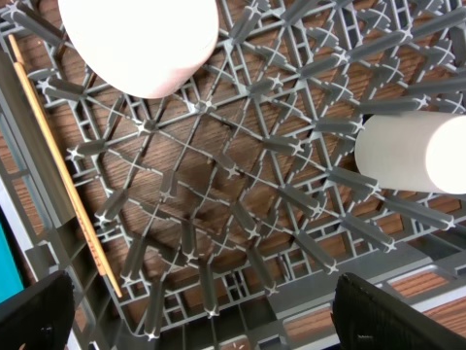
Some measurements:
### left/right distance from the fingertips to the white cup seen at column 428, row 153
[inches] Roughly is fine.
Relative to the jaws, the side-to-side position of the white cup seen at column 428, row 153 is 6in to the right.

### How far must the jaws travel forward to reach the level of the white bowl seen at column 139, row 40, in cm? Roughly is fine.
Along where the gripper points, the separation between its tips and the white bowl seen at column 139, row 40 is 14cm.

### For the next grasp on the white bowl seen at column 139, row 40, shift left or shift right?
The side of the gripper that the white bowl seen at column 139, row 40 is on is the left.

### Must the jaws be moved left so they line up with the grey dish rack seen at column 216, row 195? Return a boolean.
False

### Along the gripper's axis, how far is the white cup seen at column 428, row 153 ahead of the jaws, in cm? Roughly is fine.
The forward distance from the fingertips along the approach axis to the white cup seen at column 428, row 153 is 14cm.

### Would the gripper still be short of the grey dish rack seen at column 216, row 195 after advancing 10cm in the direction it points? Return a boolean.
True

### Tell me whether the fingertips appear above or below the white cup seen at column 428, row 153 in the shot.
The fingertips appear below the white cup seen at column 428, row 153 in the shot.

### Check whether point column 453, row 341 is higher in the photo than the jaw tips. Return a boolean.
False.

